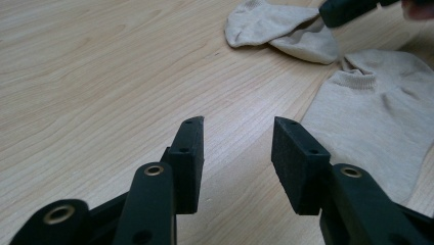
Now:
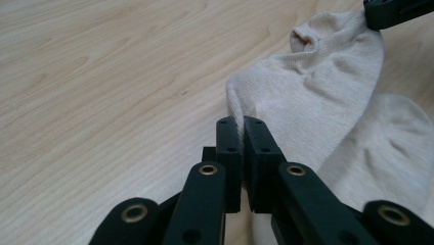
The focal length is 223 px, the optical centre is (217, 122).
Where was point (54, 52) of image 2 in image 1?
[94, 21]
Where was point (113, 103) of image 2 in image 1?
[153, 61]
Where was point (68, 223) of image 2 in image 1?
[128, 148]
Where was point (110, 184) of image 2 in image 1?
[160, 121]
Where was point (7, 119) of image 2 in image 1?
[62, 73]
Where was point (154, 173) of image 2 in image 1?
[197, 113]
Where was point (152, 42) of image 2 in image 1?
[182, 14]
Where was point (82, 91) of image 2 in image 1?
[124, 51]
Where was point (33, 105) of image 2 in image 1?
[82, 62]
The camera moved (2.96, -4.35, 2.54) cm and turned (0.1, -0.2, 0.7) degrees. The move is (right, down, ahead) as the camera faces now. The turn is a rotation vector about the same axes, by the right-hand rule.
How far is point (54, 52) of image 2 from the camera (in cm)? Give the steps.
Same point in image 1: (94, 21)
Lens distortion: small
Corrected for the turn = (94, 21) rotated by (-0.1, 0.2, -0.7) degrees = (94, 23)
Disparity in x = 94 - 54 = 40 px
Pixels from centre = 94 - 217 = -123 px
Depth = (focal length * move right - pixels from centre * move ahead) / disparity = (223 * 2.96 - (-123) * 2.54) / 40 = (660.08 - (-312.42)) / 40 = 972.5 / 40 = 24.3 cm
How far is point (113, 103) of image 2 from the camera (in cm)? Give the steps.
Same point in image 1: (153, 61)
Lens distortion: small
Corrected for the turn = (153, 61) rotated by (-0.1, 0.2, -0.7) degrees = (153, 62)
Disparity in y = 62 - 103 = -41 px
Pixels from centre = 62 - 122 = -60 px
Depth = (focal length * move down - pixels from centre * move ahead) / disparity = (223 * (-4.35) - (-60) * 2.54) / (-41) = (-970.05 - (-152.4)) / (-41) = -817.65 / (-41) = 19.9 cm
